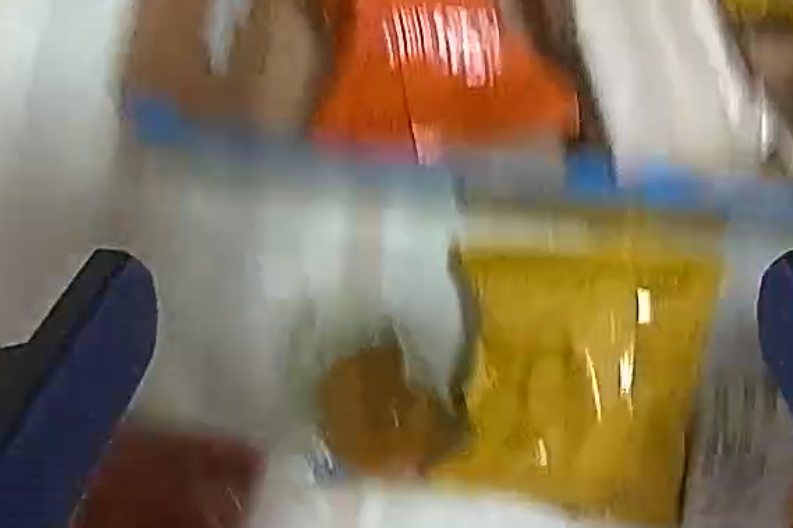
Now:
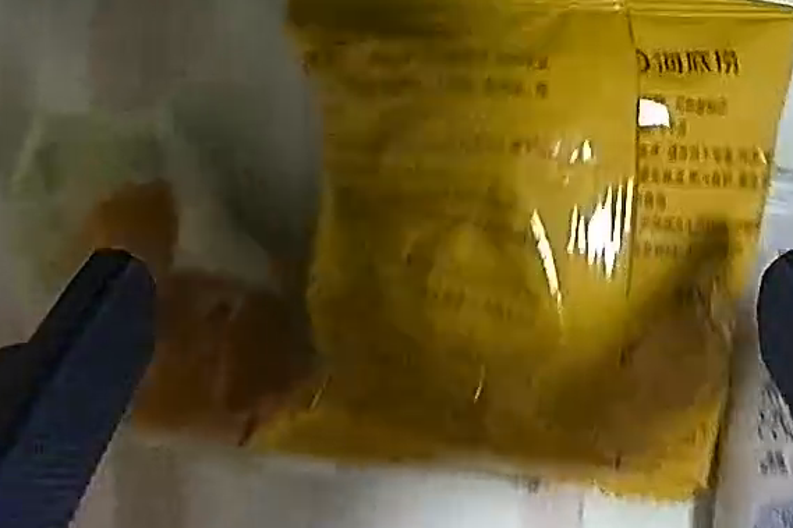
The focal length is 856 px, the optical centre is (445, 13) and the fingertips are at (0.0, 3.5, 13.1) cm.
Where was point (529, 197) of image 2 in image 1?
[585, 349]
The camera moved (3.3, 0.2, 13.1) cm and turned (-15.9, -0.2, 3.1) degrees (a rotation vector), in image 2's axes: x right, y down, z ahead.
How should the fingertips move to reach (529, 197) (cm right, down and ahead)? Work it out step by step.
In image 1: (585, 349)
Lens distortion: too large to triangulate
Estimated depth: about 12.4 cm
Right of the camera = (x - centre x) * depth / focal length = (529 - 445) * 12.4 / 856 = 1.2 cm
Down from the camera = (y - centre y) * depth / focal length = (197 - 13) * 12.4 / 856 = 2.7 cm
From the fingertips = (right, down, depth) - fingertips = (1.2, 2.7, 12.4) - (0.0, 3.5, 13.1) = (1.2, -0.8, -0.7) cm
Is that point where the fingertips would close? yes
